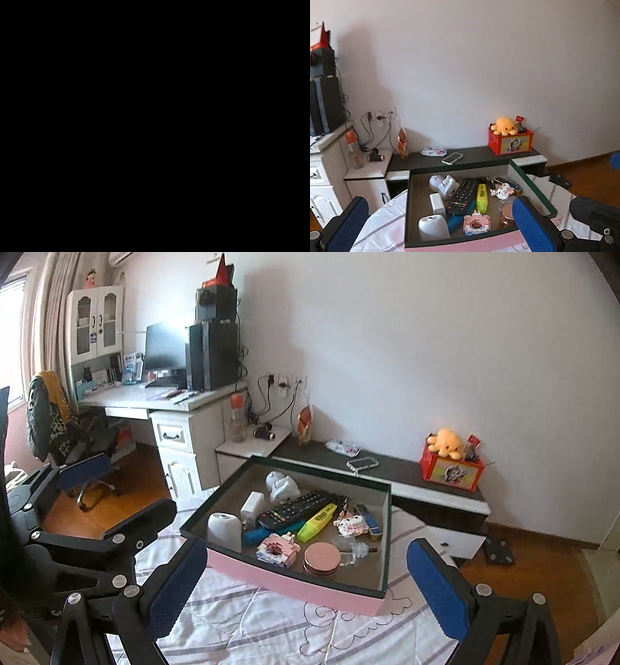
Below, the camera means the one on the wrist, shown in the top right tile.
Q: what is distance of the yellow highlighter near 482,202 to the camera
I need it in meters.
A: 0.35 m or so.
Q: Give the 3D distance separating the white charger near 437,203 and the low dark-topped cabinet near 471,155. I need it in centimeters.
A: Estimated: 99 cm.
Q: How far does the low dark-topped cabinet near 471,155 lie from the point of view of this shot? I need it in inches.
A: Approximately 51 in.
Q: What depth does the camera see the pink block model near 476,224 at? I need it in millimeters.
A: Around 284 mm.
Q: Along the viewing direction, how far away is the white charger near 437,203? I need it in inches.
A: Approximately 12 in.
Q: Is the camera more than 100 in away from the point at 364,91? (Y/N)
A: N.
